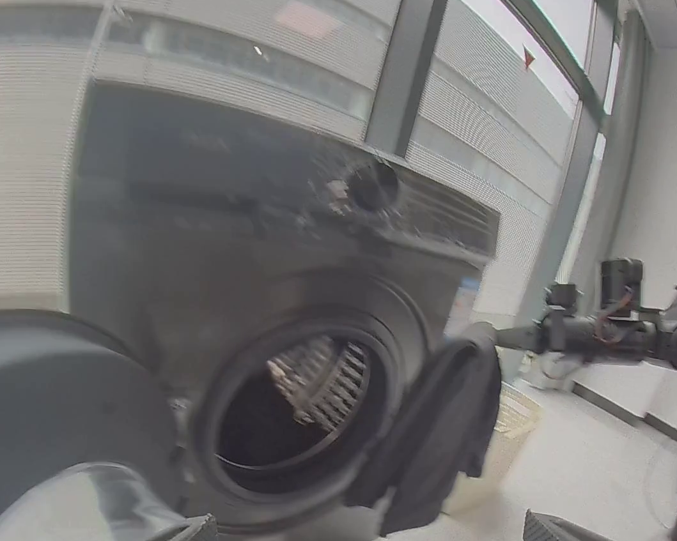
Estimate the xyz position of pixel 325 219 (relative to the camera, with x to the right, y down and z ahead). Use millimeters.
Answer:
(-14, -54, 355)

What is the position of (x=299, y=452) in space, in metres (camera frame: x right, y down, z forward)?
(-0.078, 0.334, 0.554)

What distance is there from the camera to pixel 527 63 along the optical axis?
1.43m

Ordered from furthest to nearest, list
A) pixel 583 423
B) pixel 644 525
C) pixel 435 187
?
pixel 583 423, pixel 644 525, pixel 435 187

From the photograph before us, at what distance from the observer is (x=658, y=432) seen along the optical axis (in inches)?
64.57

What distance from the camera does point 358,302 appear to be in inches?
16.83

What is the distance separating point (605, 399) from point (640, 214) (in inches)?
52.16

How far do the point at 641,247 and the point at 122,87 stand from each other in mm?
2590

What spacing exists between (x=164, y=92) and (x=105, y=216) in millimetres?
113

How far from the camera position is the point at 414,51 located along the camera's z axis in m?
0.99

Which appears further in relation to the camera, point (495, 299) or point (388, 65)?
point (495, 299)

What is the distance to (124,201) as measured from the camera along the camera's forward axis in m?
0.26

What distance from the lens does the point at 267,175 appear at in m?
0.31

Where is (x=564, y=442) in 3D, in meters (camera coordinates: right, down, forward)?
(1.178, 0.837, 1.328)

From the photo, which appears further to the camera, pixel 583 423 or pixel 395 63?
pixel 583 423

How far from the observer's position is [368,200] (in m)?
0.38

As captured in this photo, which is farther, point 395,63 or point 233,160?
point 395,63

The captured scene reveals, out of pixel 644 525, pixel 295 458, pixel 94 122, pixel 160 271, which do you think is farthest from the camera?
pixel 644 525

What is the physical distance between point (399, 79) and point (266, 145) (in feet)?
3.00

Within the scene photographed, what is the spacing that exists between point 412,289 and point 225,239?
0.873ft

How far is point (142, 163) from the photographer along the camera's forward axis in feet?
0.82

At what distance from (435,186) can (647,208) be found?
7.440 feet

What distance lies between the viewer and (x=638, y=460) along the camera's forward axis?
4.051 feet
